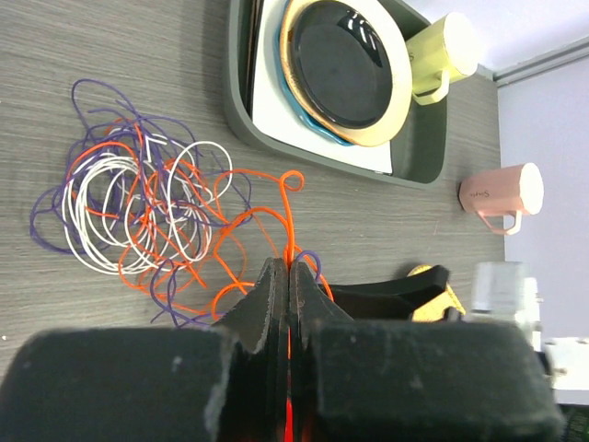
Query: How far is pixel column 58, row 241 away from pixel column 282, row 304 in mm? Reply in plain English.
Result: They're about 286 mm apart.
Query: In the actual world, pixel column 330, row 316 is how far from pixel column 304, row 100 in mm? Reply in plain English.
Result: Somewhere around 336 mm.
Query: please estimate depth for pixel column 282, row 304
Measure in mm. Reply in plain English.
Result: I'd estimate 95 mm.
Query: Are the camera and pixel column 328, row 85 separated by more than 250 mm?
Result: Yes.
